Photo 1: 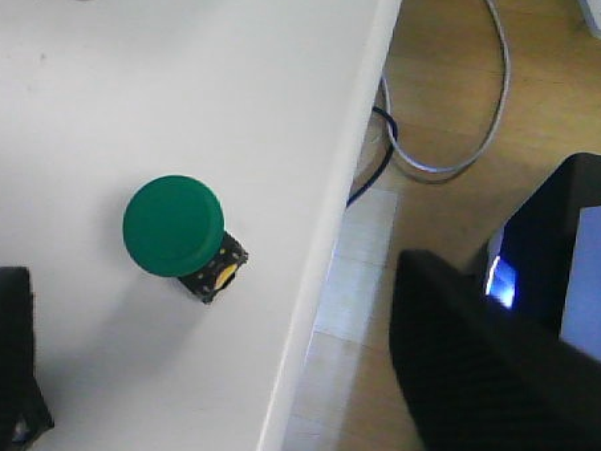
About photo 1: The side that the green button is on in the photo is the left.
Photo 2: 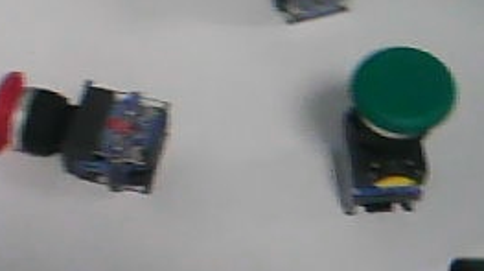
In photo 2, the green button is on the right.
